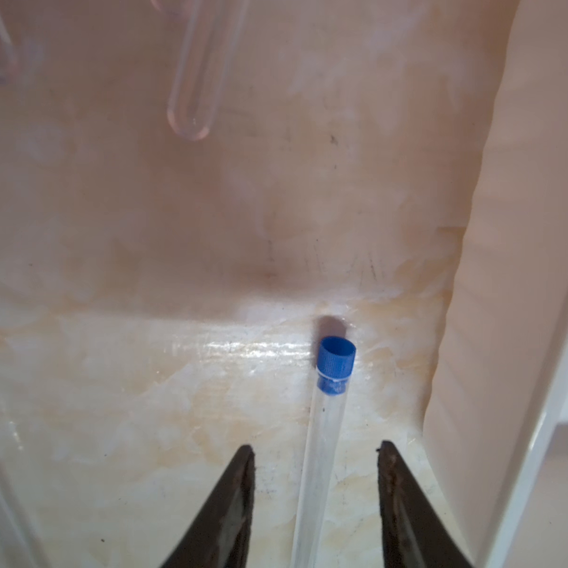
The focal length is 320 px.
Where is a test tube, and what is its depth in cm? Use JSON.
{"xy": [217, 20], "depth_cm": 9.9}
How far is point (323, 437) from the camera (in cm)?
15.4
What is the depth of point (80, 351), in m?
0.125
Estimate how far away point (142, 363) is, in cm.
13.0
